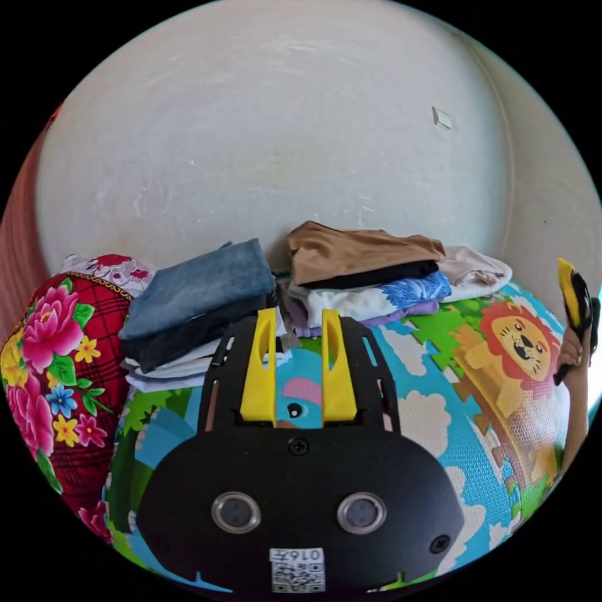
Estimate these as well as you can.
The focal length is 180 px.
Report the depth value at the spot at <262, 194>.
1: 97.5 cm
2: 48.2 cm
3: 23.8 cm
2

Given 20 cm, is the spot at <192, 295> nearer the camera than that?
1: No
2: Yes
1

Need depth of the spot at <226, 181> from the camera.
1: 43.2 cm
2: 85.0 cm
1

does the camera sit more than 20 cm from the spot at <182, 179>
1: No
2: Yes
2

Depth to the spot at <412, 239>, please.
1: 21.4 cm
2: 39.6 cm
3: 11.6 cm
2

